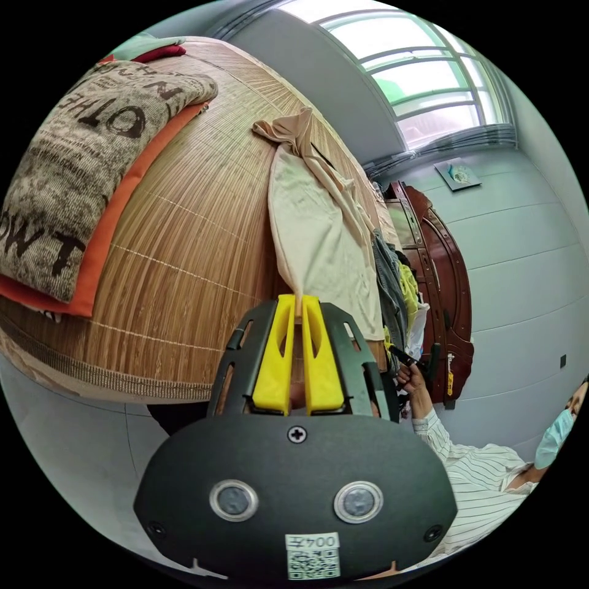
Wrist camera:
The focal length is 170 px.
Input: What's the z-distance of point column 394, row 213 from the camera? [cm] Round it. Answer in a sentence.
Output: Point column 394, row 213 lies at roughly 176 cm from the camera.
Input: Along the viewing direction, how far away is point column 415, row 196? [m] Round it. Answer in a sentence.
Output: The estimated depth of point column 415, row 196 from the camera is 1.77 m.
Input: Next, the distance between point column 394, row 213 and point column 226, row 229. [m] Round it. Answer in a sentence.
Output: As the crow flies, point column 394, row 213 to point column 226, row 229 is 2.23 m.
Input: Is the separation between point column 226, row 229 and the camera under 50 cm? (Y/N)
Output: Y
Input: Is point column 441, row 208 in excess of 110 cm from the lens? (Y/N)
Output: Y
